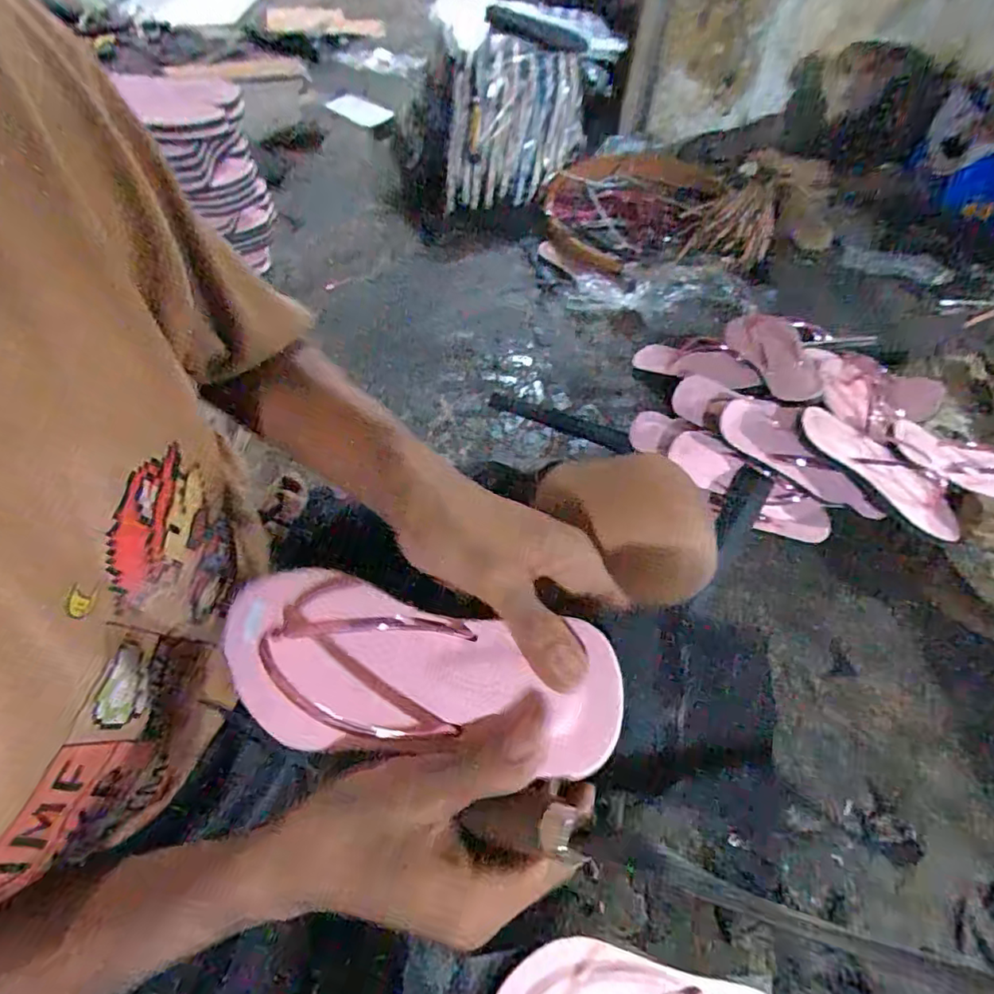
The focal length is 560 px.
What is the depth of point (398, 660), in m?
0.256
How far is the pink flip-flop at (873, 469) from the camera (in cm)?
71.6
